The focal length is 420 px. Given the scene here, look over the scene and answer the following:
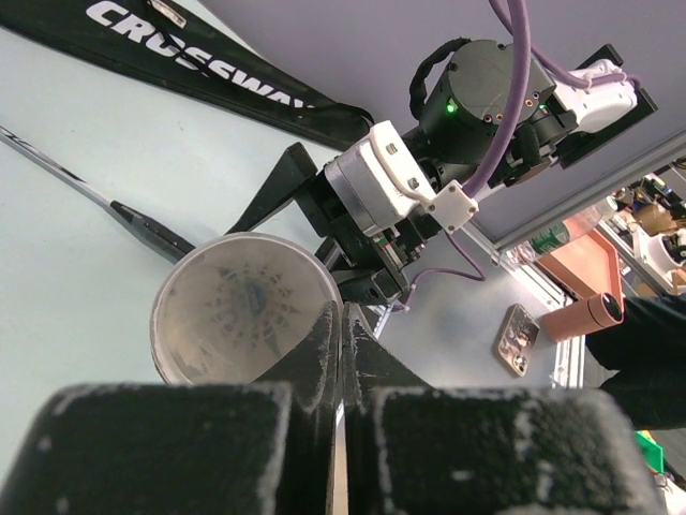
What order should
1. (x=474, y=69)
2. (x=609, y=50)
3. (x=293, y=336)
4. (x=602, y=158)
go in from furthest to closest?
(x=602, y=158) → (x=609, y=50) → (x=474, y=69) → (x=293, y=336)

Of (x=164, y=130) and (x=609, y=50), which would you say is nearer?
(x=609, y=50)

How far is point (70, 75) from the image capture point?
559 millimetres

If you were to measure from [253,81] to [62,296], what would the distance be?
0.474 metres

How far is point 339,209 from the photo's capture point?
292 mm

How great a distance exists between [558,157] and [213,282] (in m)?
0.487

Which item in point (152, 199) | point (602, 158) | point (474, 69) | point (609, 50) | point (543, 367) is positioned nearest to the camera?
point (474, 69)

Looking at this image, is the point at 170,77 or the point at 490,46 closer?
the point at 490,46

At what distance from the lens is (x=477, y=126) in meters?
0.229

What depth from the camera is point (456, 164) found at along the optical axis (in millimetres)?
280

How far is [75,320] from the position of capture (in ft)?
1.444

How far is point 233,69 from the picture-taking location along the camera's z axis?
71.5 centimetres

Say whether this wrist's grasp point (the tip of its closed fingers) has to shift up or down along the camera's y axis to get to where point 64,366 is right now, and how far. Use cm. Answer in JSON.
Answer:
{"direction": "down", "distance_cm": 8.9}

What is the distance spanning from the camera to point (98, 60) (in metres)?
0.589

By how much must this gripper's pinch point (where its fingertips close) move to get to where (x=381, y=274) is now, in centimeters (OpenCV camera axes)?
(2.3, -0.9, 10.8)

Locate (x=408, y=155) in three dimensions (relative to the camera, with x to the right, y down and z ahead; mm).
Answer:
(31, -53, 211)

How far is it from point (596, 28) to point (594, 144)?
0.795 ft

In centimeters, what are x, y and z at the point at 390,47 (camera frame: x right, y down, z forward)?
(7.9, -37.9, 74.2)

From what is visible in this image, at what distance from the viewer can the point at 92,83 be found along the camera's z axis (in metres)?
0.572

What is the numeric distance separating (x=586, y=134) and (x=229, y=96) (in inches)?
20.65

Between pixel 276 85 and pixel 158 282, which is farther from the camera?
pixel 276 85

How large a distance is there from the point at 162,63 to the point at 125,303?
39.1cm

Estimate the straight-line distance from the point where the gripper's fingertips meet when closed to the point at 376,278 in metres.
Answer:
0.109

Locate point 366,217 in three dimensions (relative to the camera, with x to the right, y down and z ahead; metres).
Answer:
(0.010, -0.022, 0.210)

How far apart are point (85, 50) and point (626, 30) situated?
76.5 cm

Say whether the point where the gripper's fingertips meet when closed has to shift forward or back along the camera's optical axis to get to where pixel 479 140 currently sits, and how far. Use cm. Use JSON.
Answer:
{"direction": "forward", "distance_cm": 9.3}

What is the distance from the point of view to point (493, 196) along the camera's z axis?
2.719ft
